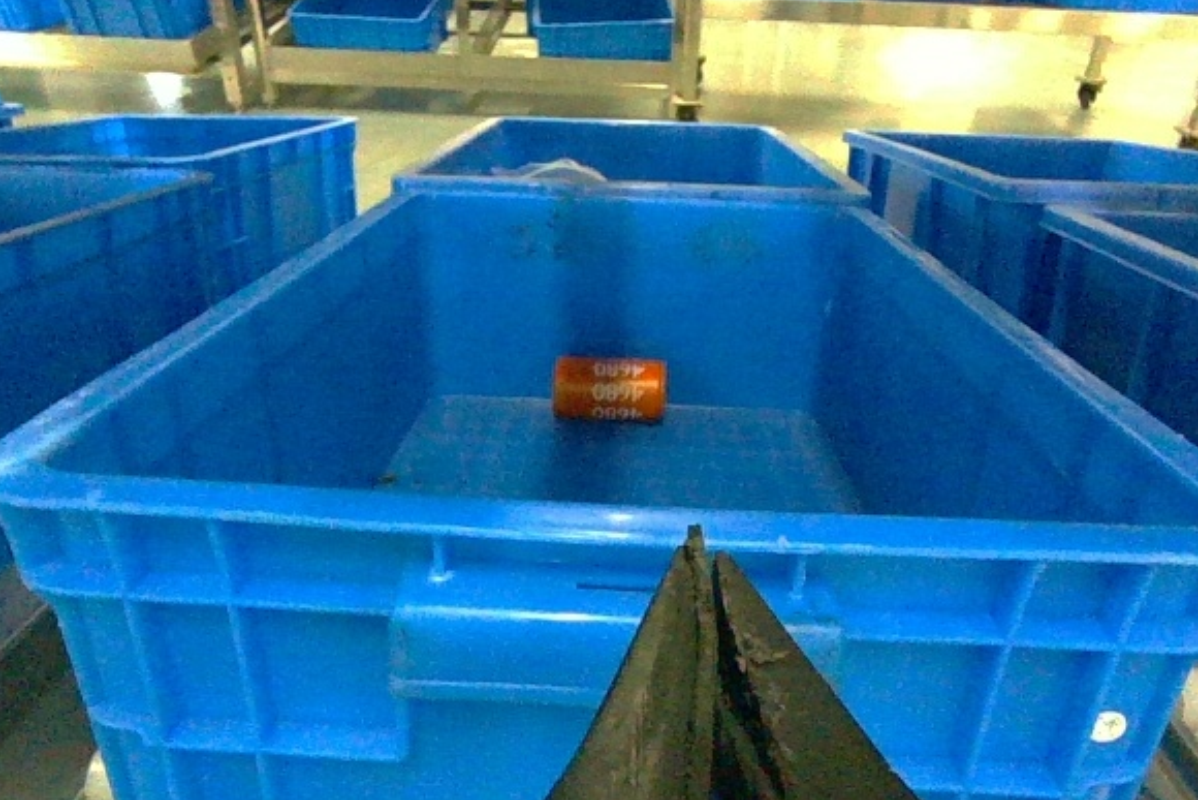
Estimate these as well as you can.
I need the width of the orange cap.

4.3 centimetres

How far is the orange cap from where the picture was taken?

57.2 centimetres

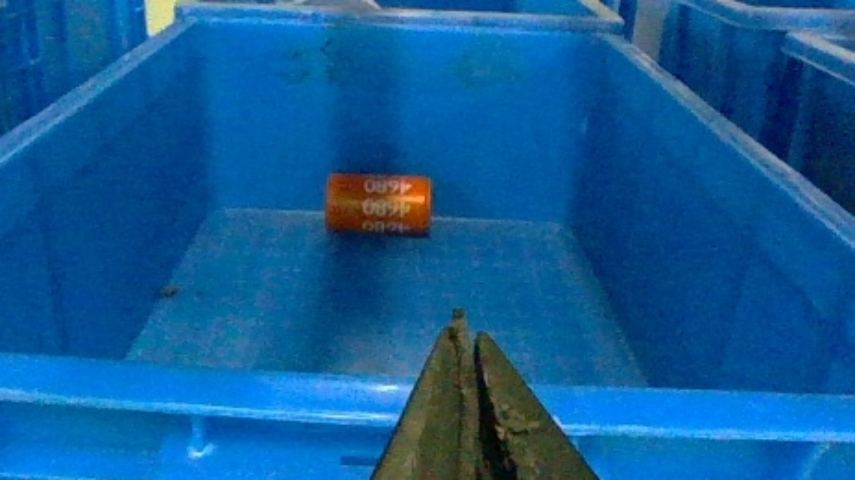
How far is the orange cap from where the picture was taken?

54.6 centimetres

